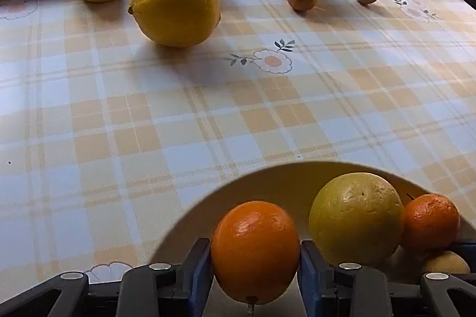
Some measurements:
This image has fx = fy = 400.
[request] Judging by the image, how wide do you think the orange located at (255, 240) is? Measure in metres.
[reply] That'd be about 0.028 metres.
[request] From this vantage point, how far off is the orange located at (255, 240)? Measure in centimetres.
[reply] Looks like 12.0 centimetres.
